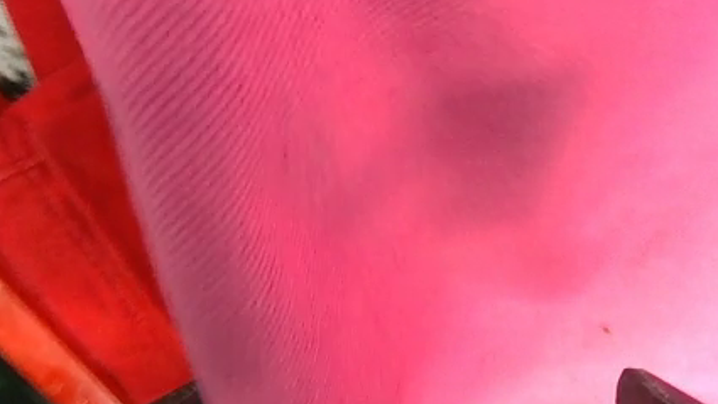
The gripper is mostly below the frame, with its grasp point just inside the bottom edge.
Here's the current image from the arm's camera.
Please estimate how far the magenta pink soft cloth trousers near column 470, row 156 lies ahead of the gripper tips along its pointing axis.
3.9 cm

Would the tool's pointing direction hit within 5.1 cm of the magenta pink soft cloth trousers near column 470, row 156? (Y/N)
Y

